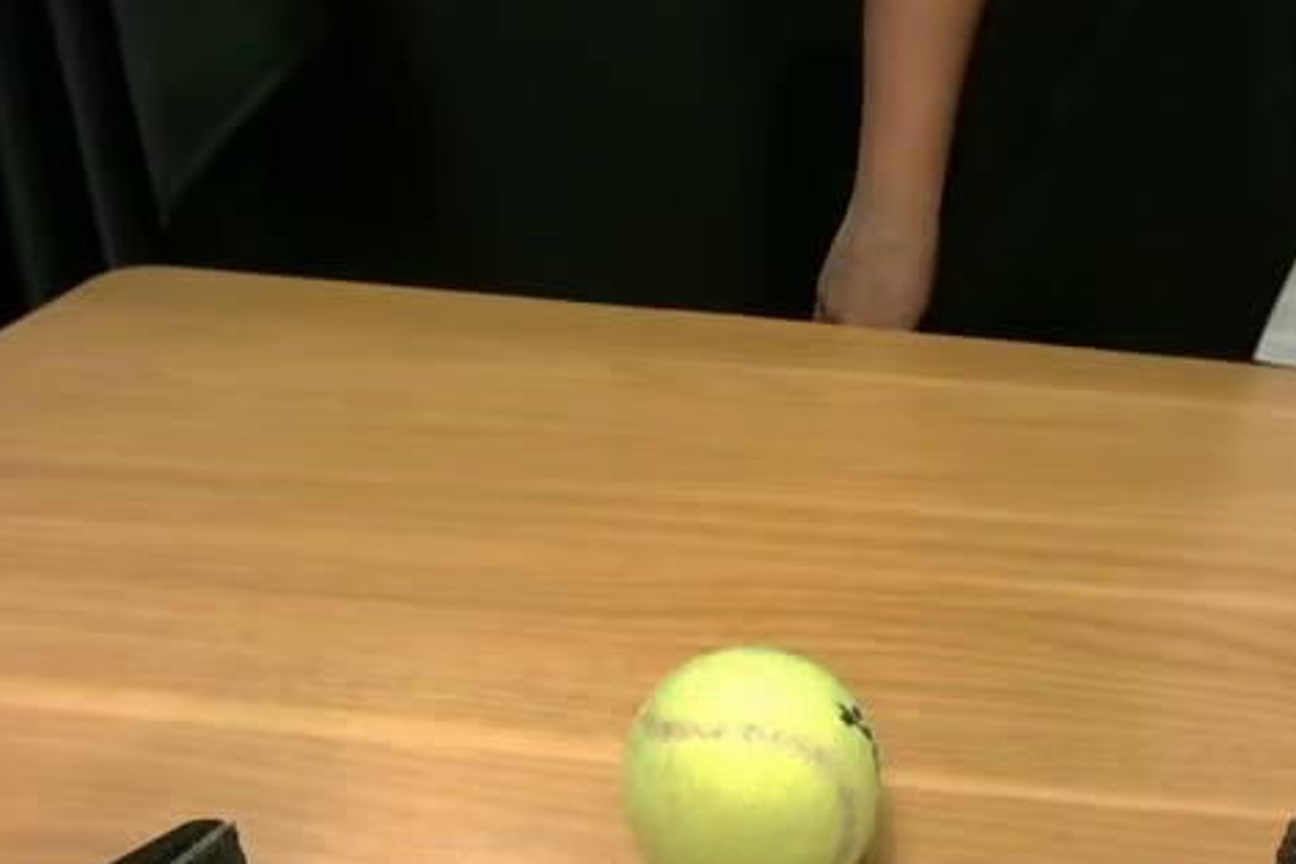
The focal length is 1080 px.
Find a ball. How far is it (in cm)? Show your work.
Position in the image: (752, 785)
Opposite edges: (625, 781), (879, 781)
Size in pixels = 879 - 625 = 254 px
True size: about 5.9 cm
Depth = focal length * true size / size in pixels = 1080 * 5.9 / 254 = 25.1 cm
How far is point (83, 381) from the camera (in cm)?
49.3
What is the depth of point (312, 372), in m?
0.516
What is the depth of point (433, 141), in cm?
63.0
